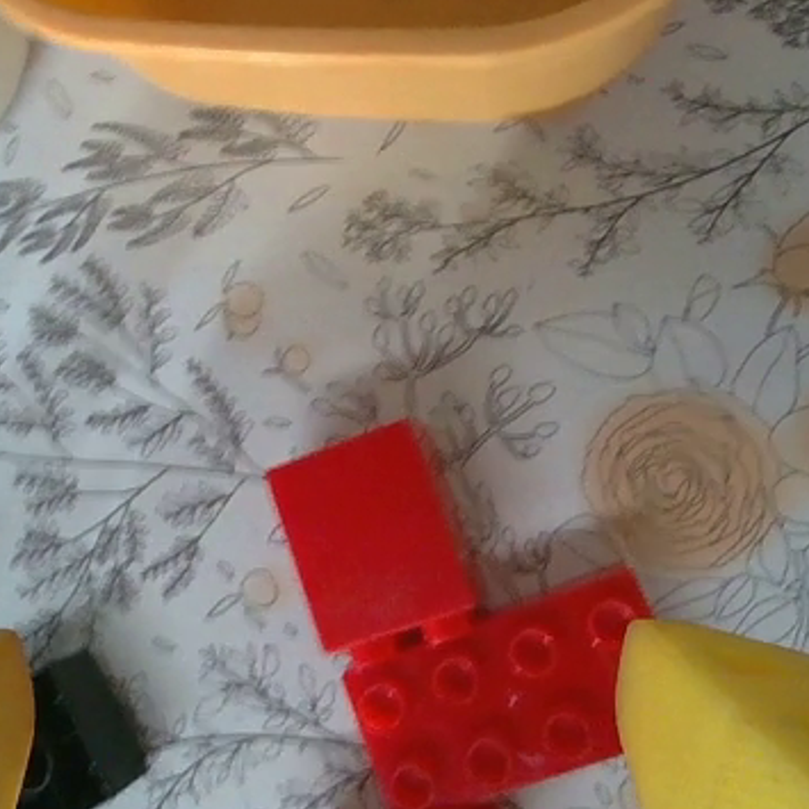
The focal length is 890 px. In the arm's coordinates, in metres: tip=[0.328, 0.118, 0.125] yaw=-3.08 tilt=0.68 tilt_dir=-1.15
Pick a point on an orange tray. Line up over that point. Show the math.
Orange tray: pixel (377, 39)
Going straight down, the gripper lands at: (438, 596)
Error right in the picture ≈ 0.000 m
Error up in the picture ≈ 0.095 m
Picture right, in the arm's axes = (cos(yaw), sin(yaw)) = (cos(-3.08), sin(-3.08)) = (-0.998, -0.062)
Picture up, in the arm's axes = (-sin(yaw), cos(yaw)) = (0.062, -0.998)
Move = error right × picture right + error up × picture up = 0.000 × (-0.998, -0.062) + 0.095 × (0.062, -0.998) = (0.006, -0.095) m
Target = tip + move = (0.328, 0.118) + (0.006, -0.095) = (0.334, 0.023) m
Length of the move = √(0.006² + (-0.095)²) = 0.095 m
Lined up before moving (within 0.02 m)? 0.095 ≥ 0.02, so no
